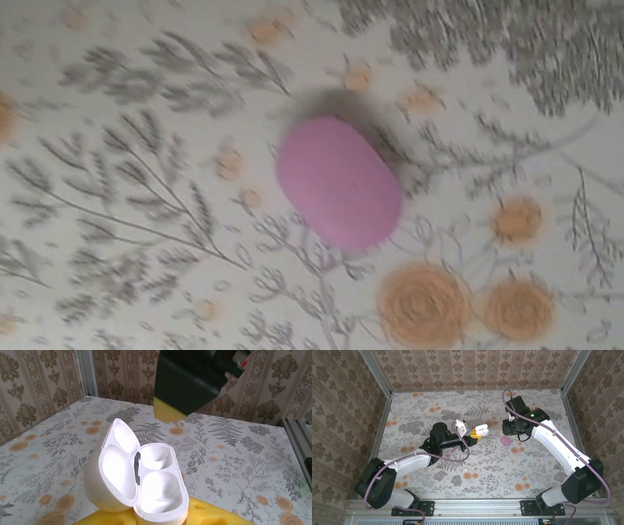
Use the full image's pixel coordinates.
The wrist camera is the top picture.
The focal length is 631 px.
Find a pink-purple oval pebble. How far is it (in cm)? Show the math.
Location: (340, 184)
Edges: (290, 127), (384, 239)
Apparent size = √((384 - 290)² + (239 - 127)²) = 146 px
True size ≈ 6.0 cm
Depth = focal length × true size / apparent size = 631 × 6.0 / 146 = 25.9 cm
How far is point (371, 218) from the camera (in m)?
0.254
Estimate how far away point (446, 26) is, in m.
0.278
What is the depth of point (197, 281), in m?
0.286
